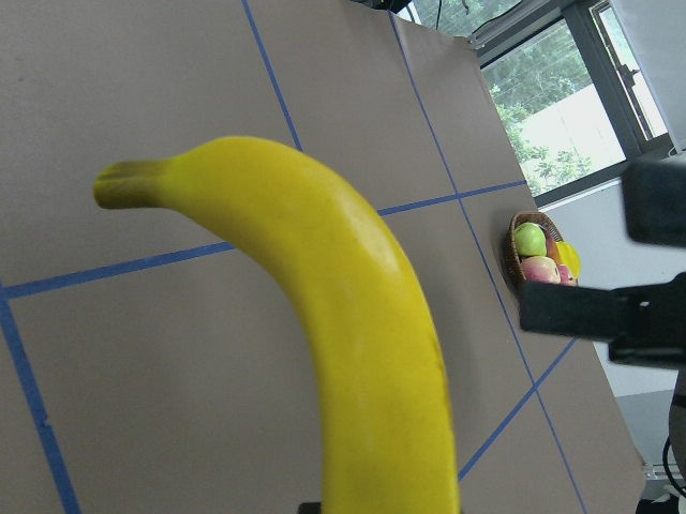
viewer distance to the spot at pixel x=319, y=199 (cm) ... 14
the spot at pixel x=402, y=125 depth (from camera) (cm) ... 90
the spot at pixel x=496, y=328-the spot at pixel x=281, y=79 closer to camera ... spot at pixel x=281, y=79
